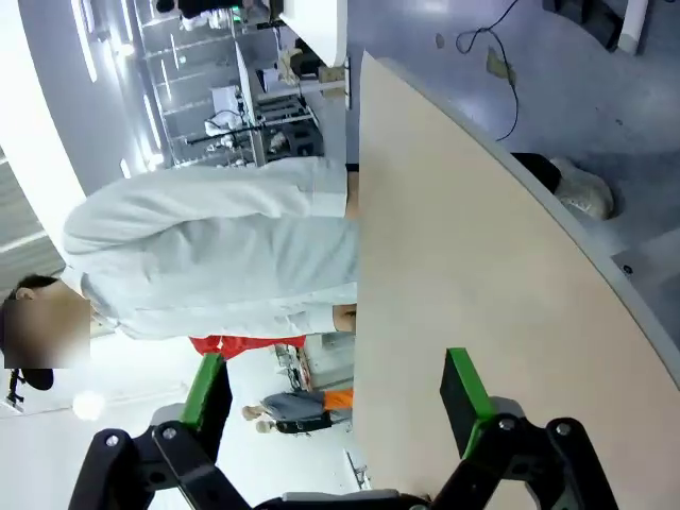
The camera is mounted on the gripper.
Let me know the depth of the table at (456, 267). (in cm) about 31.3 cm
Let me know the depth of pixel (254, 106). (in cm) about 283.1 cm
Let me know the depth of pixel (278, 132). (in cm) about 453.0 cm
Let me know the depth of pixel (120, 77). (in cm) about 378.5 cm
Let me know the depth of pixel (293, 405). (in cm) about 402.4 cm
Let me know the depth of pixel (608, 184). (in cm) about 91.7 cm
